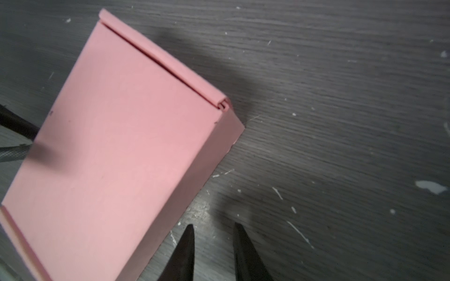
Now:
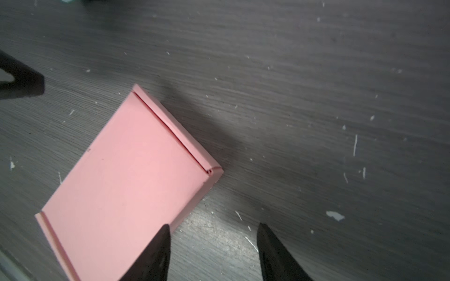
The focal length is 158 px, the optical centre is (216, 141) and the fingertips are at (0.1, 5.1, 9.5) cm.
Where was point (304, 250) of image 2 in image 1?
[380, 239]
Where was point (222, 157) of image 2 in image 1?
[251, 115]
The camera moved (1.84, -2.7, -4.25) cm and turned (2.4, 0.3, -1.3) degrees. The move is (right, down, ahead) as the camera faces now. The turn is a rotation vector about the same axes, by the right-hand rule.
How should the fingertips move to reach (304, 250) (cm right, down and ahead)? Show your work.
Match in image 1: (380, 239)
Lens distortion: small
With the camera's turn undone = (380, 239) rotated by (-2.4, -0.3, 1.3) degrees = (380, 252)
Disparity in x = 380 − 304 = 76 px
Pixels from centre = 380 − 216 = 164 px
Depth = (focal length × move right − pixels from centre × move ahead) ÷ disparity = (158 × 1.84 − 164 × (-4.25)) ÷ 76 = (290.72 − (-697)) ÷ 76 = 987.72 ÷ 76 = 13.0 cm
Right of the camera ≈ 7.3 cm
Down from the camera ≈ 8.4 cm
From the fingertips = (right, down, depth) − fingertips = (7.3, 8.4, 13.0) − (0.1, 5.1, 9.5) = (7.2, 3.3, 3.5) cm
Is that point where the fingertips would close? no
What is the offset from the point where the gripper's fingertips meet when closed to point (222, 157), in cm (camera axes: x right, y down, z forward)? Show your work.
Match in image 1: (251, 115)
Lens distortion: small
With the camera's turn undone = (251, 115) rotated by (-2.4, -0.3, 1.3) degrees = (250, 123)
Disparity in y = 123 − 157 = -34 px
Pixels from centre = 123 − 141 = -18 px
Depth = (focal length × move down − pixels from centre × move ahead) ÷ disparity = (158 × (-2.7) − (-18) × (-4.25)) ÷ (-34) = (-426.6 − 76.5) ÷ (-34) = -503.1 ÷ (-34) = 14.8 cm
Right of the camera = (x − centre x) × depth ÷ focal length = (222 − 216) × 14.8 ÷ 158 = 0.6 cm
Down from the camera = (y − centre y) × depth ÷ focal length = (157 − 141) × 14.8 ÷ 158 = 1.5 cm
From the fingertips = (right, down, depth) − fingertips = (0.6, 1.5, 14.8) − (0.1, 5.1, 9.5) = (0.5, -3.6, 5.3) cm
Is that point where the fingertips would close? no
